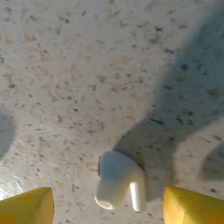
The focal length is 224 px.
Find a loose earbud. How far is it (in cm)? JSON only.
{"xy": [118, 183], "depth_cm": 9.0}
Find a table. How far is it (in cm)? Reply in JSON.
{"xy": [93, 45], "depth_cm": 8.3}
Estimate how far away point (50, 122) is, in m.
0.101
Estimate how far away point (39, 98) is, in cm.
9.8
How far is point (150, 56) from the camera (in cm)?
7.9
